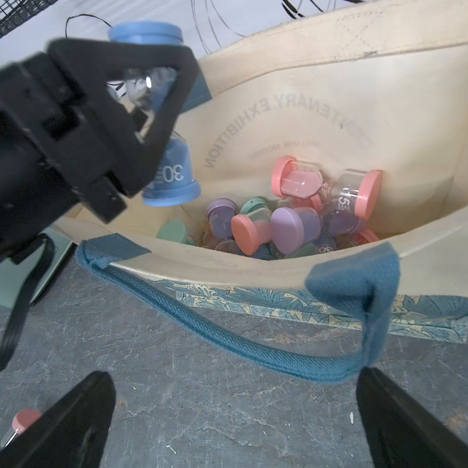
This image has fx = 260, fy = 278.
How do I get my jaws over to the canvas bag seen at column 436, row 121? Need all three directions.
A) left: 14 cm, then down: 7 cm, then forward: 14 cm B) right: 14 cm, then down: 7 cm, then forward: 14 cm C) right: 14 cm, then up: 7 cm, then forward: 14 cm D) left: 14 cm, then up: 7 cm, then forward: 14 cm
C
